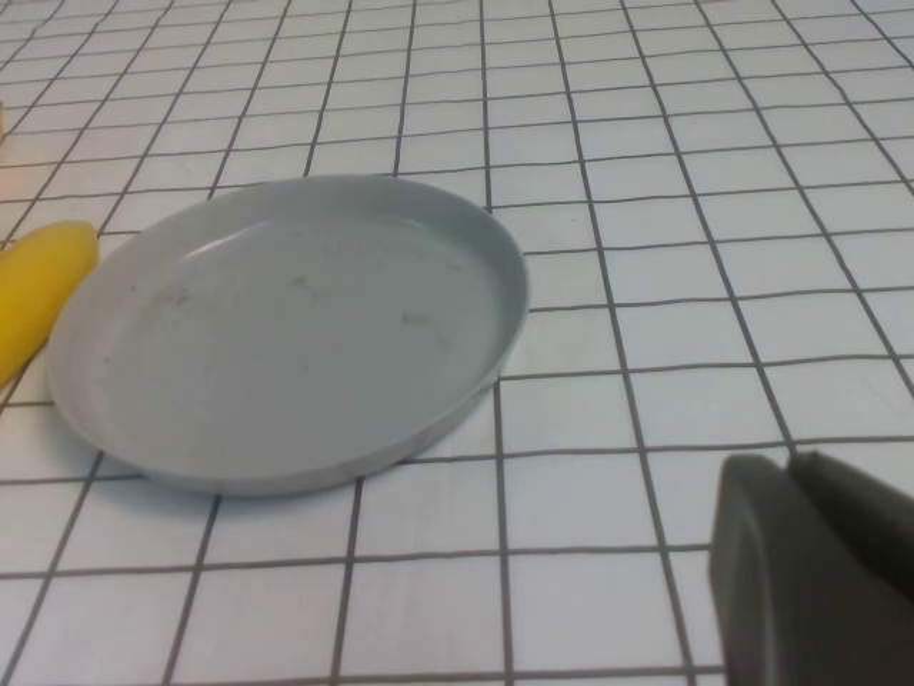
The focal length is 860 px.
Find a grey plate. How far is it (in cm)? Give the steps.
Position in the image: (286, 329)
Opposite edges: (48, 380), (528, 293)
Size in pixels = sqrt((528 - 48)^2 + (380 - 293)^2) = 488 px
Real size ≈ 17.7 cm
Distance from the camera = focal length * real size / size in pixels = 860 * 17.7 / 488 = 31.2 cm
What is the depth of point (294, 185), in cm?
39.3
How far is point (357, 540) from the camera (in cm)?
26.4
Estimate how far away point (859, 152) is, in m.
0.41
